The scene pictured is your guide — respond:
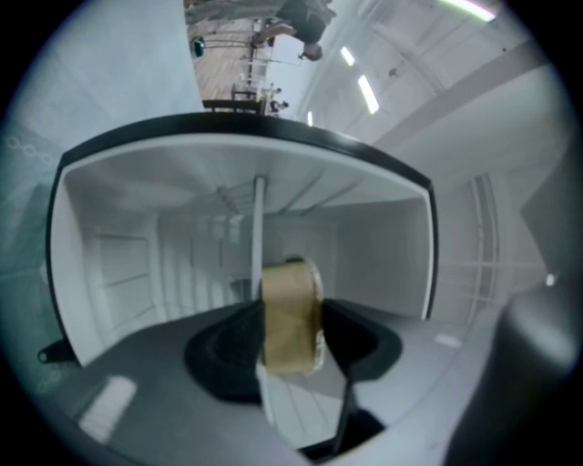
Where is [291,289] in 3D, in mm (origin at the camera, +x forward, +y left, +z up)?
(99, 0, -43)

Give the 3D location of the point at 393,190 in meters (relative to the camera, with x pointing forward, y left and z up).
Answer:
(0.124, -0.109, 0.046)

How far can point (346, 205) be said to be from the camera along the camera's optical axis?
18.2 centimetres

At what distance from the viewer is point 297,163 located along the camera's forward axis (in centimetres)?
9.1

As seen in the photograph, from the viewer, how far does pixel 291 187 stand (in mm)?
130

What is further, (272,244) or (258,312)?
(272,244)

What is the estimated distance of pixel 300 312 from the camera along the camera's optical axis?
9.4cm

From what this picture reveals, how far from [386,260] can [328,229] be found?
15.0 centimetres

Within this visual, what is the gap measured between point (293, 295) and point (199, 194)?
146 millimetres

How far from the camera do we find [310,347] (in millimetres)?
91

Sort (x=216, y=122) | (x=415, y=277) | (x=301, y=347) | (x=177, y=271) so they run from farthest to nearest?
(x=177, y=271), (x=415, y=277), (x=301, y=347), (x=216, y=122)

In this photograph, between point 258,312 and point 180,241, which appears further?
point 180,241

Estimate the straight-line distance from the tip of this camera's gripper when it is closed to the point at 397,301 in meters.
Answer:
0.15

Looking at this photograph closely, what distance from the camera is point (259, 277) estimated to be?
0.10 metres

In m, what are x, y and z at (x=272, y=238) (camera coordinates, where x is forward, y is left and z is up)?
(0.274, 0.039, -0.012)

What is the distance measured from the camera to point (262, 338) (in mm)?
84

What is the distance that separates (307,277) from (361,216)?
0.538 feet

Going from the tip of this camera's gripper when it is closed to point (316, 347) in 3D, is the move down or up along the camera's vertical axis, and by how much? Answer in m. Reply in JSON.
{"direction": "down", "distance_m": 0.039}

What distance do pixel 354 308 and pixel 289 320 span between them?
0.161 ft

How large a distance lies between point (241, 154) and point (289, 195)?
79mm

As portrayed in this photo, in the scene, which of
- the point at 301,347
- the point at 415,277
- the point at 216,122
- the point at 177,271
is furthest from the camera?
the point at 177,271

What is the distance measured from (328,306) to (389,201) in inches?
5.95

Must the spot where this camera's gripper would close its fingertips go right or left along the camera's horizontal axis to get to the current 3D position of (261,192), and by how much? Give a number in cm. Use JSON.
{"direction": "left", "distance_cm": 3.3}

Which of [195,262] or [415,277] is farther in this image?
[195,262]

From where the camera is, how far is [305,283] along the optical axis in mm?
101

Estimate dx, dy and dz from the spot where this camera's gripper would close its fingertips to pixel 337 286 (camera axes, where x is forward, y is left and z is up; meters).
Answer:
(0.172, -0.091, -0.063)

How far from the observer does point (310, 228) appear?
294mm
